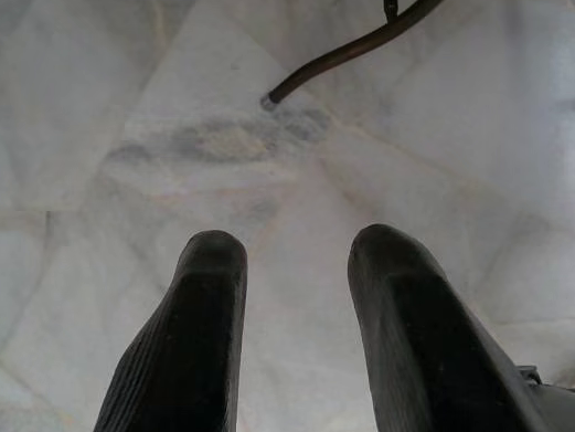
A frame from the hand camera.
How far into the scene is the spot at pixel (402, 96), counting from the camera? In cm, please. A rough figure will do.

69 cm

Tell me which of the spot at pixel (48, 193) and the spot at pixel (263, 277) sits nearer to the lens.

The spot at pixel (263, 277)

What's the depth to the spot at pixel (265, 375)? In cm, please. A rough figure will do.

66 cm

Please give distance of the spot at pixel (402, 96) from the spot at pixel (204, 200). In cm, please. A rough figure will do.

34 cm

Please determine how far apart the spot at pixel (265, 375) and the spot at pixel (48, 193) are. In cm, please. A rough figure will do.

51 cm

How far is the spot at pixel (156, 200) from me, looking through this camera? In cm, please. A rough figure will do.

74 cm

Camera distance of the spot at pixel (204, 200)? In cm, please. A rough figure will do.

72 cm

What is the direct line distance between the spot at pixel (263, 277) and the spot at pixel (156, 200)? In cm, please. A rough figure will do.

23 cm

